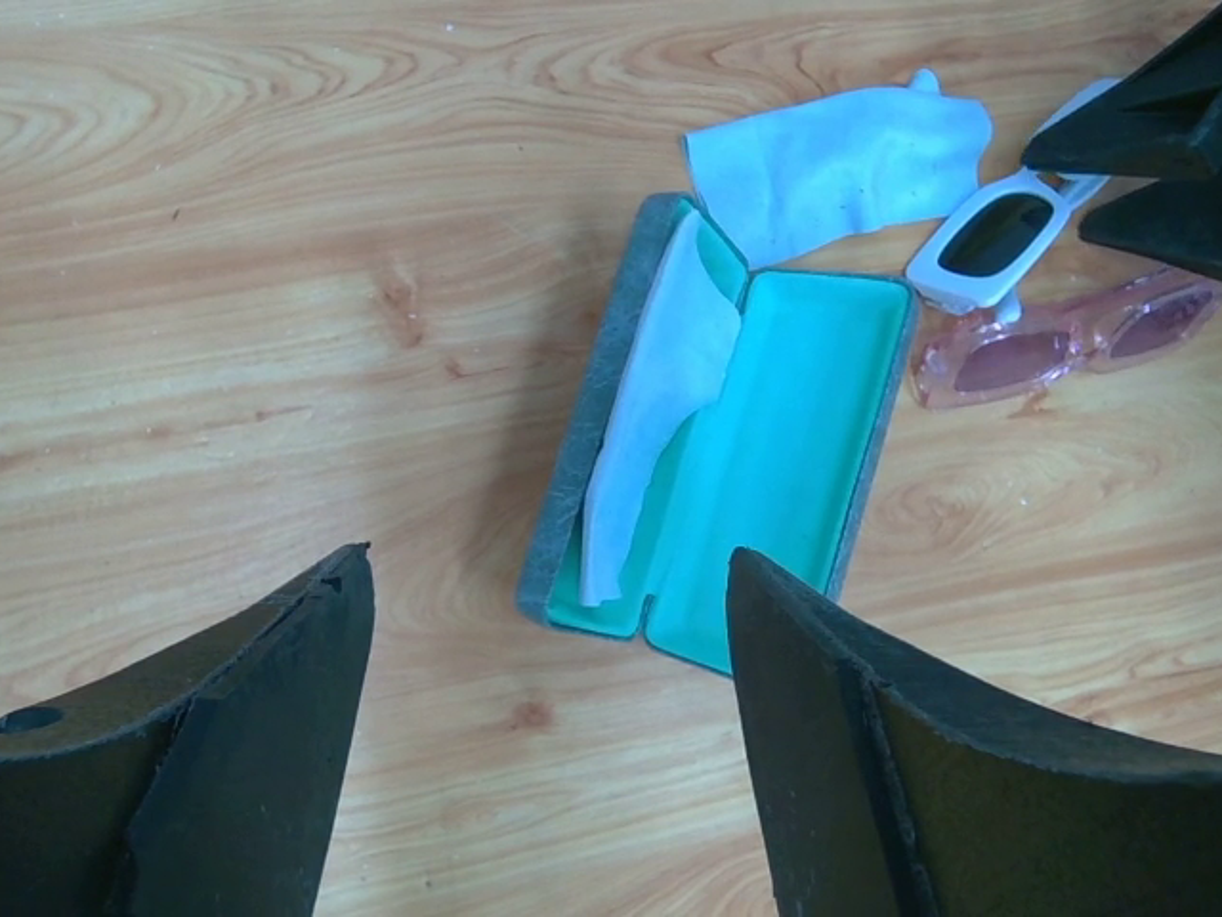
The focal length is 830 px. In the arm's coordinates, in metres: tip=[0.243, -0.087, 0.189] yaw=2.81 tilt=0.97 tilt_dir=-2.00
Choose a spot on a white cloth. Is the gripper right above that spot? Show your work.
White cloth: at (650, 402)
Going straight down, the gripper lands at: (483, 544)
Gap right in the image ~ 0.055 m
Gap up in the image ~ 0.052 m
Image right, in the arm's axes = (cos(yaw), sin(yaw)) = (cos(2.81), sin(2.81)) = (-0.946, 0.326)
Image up, in the arm's axes = (-sin(yaw), cos(yaw)) = (-0.326, -0.946)
Move = gap right * image right + gap up * image up = 0.055 * (-0.946, 0.326) + 0.052 * (-0.326, -0.946) = (-0.069, -0.031) m
Goal = tip + move = (0.243, -0.087) + (-0.069, -0.031) = (0.174, -0.118) m
Distance to move = sqrt((-0.069)**2 + (-0.031)**2) = 0.076 m
Lined up (within 0.02 m)? 0.076 >= 0.02, so no
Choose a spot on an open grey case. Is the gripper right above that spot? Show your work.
Open grey case: at (772, 461)
Going straight down, the gripper lands at: (483, 544)
Gap right in the image ~ 0.109 m
Gap up in the image ~ 0.033 m
Image right, in the arm's axes = (cos(yaw), sin(yaw)) = (cos(2.81), sin(2.81)) = (-0.946, 0.326)
Image up, in the arm's axes = (-sin(yaw), cos(yaw)) = (-0.326, -0.946)
Move = gap right * image right + gap up * image up = 0.109 * (-0.946, 0.326) + 0.033 * (-0.326, -0.946) = (-0.114, 0.004) m
Goal = tip + move = (0.243, -0.087) + (-0.114, 0.004) = (0.129, -0.083) m
Distance to move = sqrt((-0.114)**2 + 0.004**2) = 0.114 m
Lined up (within 0.02 m)? 0.114 >= 0.02, so no
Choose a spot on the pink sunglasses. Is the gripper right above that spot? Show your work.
Pink sunglasses: at (1068, 344)
Going straight down, the gripper lands at: (483, 544)
Gap right in the image ~ 0.243 m
Gap up in the image ~ 0.086 m
Image right, in the arm's axes = (cos(yaw), sin(yaw)) = (cos(2.81), sin(2.81)) = (-0.946, 0.326)
Image up, in the arm's axes = (-sin(yaw), cos(yaw)) = (-0.326, -0.946)
Move = gap right * image right + gap up * image up = 0.243 * (-0.946, 0.326) + 0.086 * (-0.326, -0.946) = (-0.258, -0.002) m
Goal = tip + move = (0.243, -0.087) + (-0.258, -0.002) = (-0.015, -0.089) m
Distance to move = sqrt((-0.258)**2 + (-0.002)**2) = 0.258 m
Lined up (within 0.02 m)? 0.258 >= 0.02, so no
